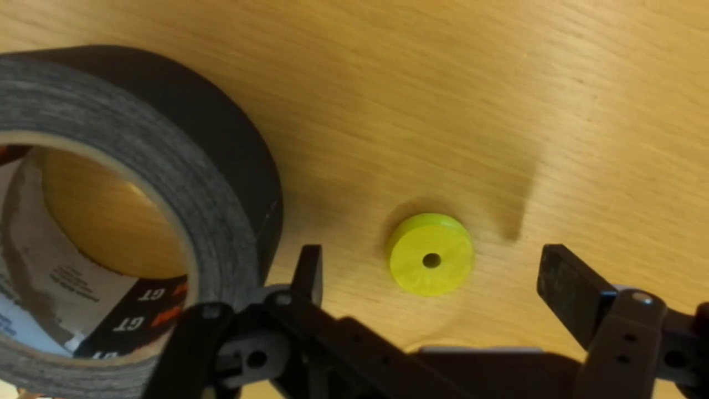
**Question:** To put a marker next to the yellow block seen at (415, 249) on the side nearest the tape roll seen at (215, 221), should it go on the left or right of the yellow block seen at (415, 249) in the photo?
**Answer:** Left.

**Question:** If the image were flipped top to bottom before planning, on which side, left or right, would the tape roll seen at (215, 221) appear?
**Answer:** Left.

